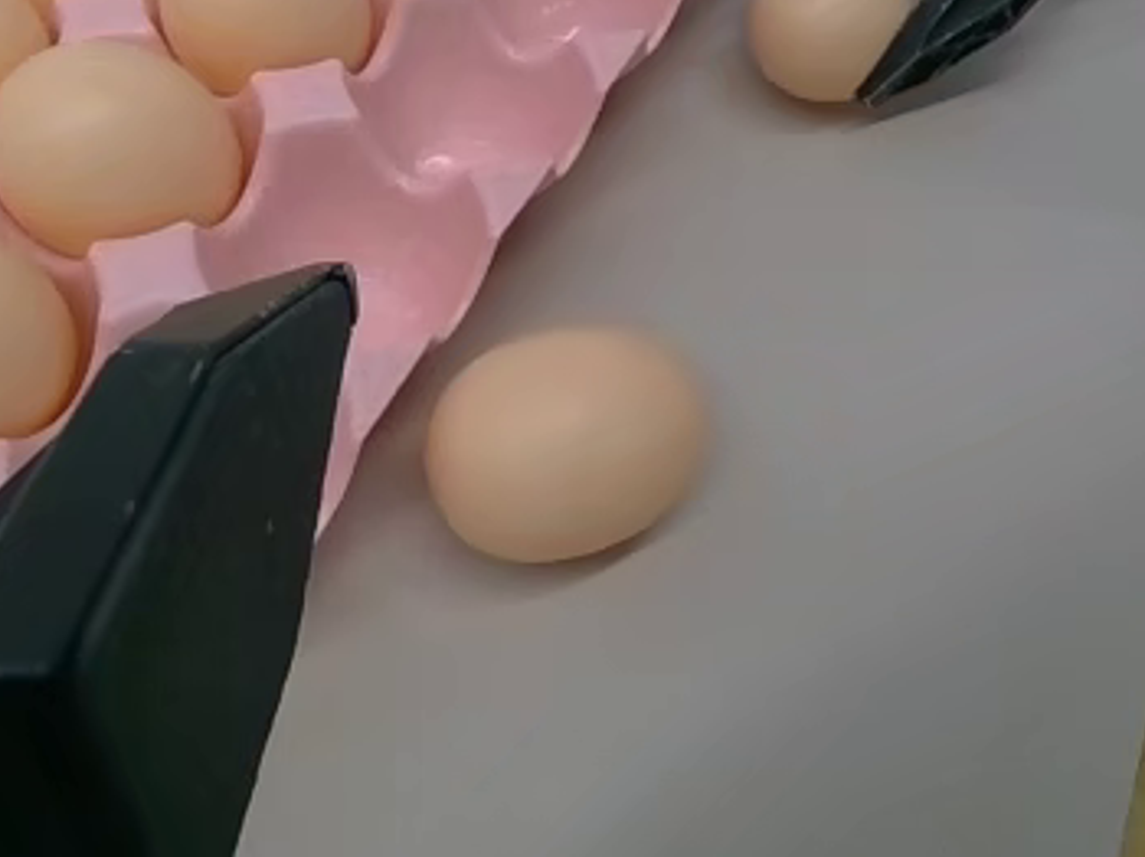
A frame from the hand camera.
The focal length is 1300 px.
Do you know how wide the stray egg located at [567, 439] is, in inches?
approx. 1.9 inches
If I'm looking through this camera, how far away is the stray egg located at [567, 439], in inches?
approx. 7.7 inches
